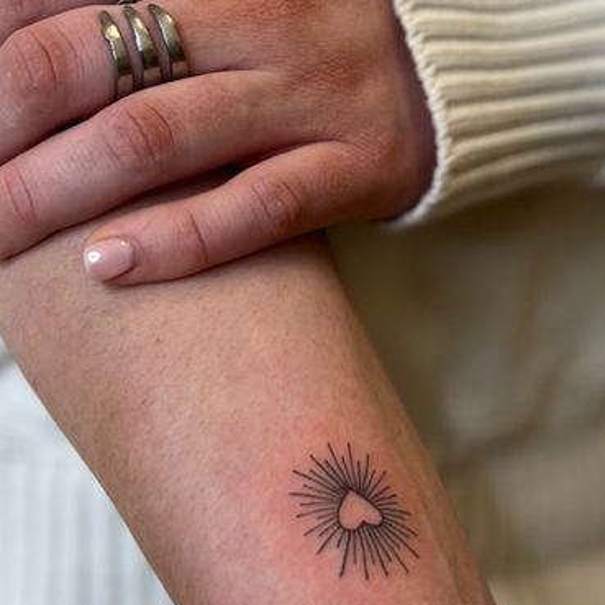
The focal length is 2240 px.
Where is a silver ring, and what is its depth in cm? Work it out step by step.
Position in the image: (143, 50)
Edge pixels: (125, 4), (159, 84)
Span in the image = √((159 − 125)² + (84 − 4)²) = 87 px
True span ≈ 2.5 cm
Distance = focal length × true span ÷ span in the image = 2240 × 2.5 ÷ 87 = 64.4 cm
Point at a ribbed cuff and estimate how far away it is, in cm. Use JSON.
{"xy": [507, 20], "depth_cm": 72.2}
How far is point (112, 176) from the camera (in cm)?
61.9
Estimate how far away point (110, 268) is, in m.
0.616
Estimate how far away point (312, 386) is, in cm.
62.0
